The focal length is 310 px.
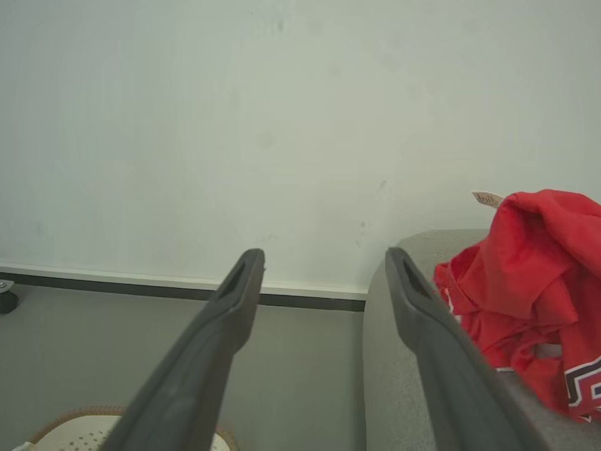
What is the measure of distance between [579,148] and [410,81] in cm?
31.0

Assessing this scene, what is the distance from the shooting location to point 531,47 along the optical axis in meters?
0.41

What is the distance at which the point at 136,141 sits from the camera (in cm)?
60.6

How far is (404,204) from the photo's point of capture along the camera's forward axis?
56.8 centimetres

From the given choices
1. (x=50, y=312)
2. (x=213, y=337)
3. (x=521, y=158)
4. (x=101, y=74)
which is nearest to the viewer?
(x=213, y=337)

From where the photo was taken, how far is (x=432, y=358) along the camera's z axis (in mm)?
65

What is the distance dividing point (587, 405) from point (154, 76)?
2.229 feet

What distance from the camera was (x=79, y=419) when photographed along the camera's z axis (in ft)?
1.42

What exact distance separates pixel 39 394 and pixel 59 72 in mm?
608

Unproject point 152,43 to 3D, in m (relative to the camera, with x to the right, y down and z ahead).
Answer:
(-0.233, -0.287, 0.515)

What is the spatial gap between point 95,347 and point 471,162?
0.87 m

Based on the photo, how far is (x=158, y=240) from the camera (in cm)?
72.1

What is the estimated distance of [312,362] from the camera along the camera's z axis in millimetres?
629

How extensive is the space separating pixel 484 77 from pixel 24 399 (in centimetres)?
100.7

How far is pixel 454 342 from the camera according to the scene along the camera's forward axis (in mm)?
65

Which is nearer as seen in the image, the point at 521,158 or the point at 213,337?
the point at 213,337

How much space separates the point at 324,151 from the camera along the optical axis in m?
0.55

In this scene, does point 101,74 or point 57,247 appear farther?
point 57,247

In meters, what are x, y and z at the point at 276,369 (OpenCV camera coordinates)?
(-0.052, 0.304, 0.622)

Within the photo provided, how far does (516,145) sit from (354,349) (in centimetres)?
51.0

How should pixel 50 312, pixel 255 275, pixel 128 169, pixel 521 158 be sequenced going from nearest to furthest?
pixel 255 275 → pixel 521 158 → pixel 128 169 → pixel 50 312

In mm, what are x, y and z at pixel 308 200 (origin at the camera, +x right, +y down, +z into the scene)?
(17, -49, 602)
